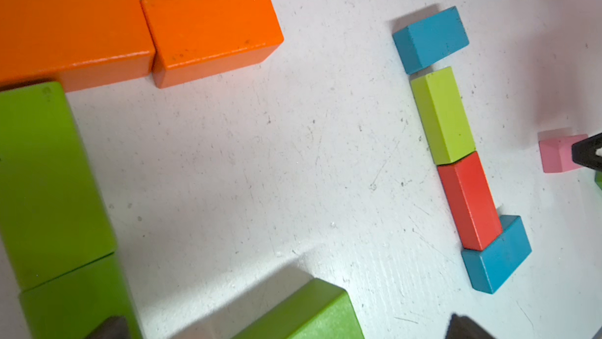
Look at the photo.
Operator: I'm curious how wide the blue block seen at (431, 39) is.
A) 1 cm B) 3 cm C) 5 cm
Robot: B
Operator: Please identify which of the orange block seen at (68, 35) and the blue block seen at (431, 39) is nearest the camera.
A) the orange block B) the blue block
Robot: A
